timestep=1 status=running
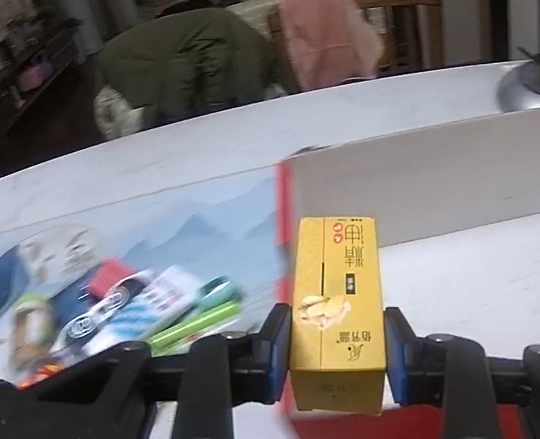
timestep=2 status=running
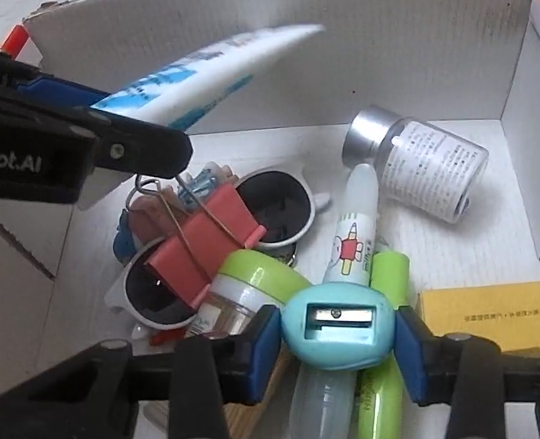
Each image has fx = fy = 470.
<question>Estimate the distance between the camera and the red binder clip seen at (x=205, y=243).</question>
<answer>20.7 cm</answer>
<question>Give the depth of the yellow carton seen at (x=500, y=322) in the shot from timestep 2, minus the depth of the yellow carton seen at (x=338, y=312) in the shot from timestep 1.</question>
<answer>3.2 cm</answer>
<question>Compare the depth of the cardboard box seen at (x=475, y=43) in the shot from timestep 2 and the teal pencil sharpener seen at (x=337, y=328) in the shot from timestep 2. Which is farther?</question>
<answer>The cardboard box</answer>
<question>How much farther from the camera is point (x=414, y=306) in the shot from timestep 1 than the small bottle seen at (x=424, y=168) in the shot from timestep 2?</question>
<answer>13.5 cm</answer>
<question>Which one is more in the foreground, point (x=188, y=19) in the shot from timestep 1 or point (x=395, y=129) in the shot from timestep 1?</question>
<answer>Point (x=395, y=129) in the shot from timestep 1</answer>
